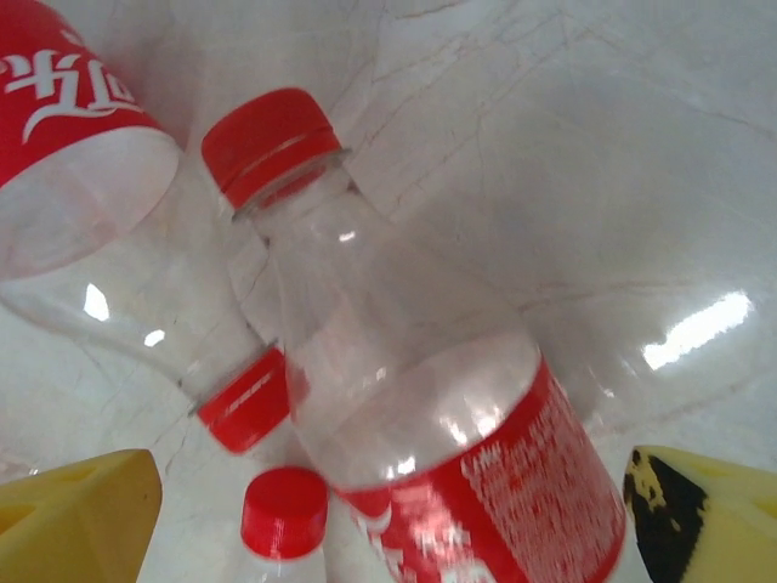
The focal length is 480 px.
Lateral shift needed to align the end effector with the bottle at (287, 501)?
left by 35 mm
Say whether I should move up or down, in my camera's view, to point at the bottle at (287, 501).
down
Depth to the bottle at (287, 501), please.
165 mm
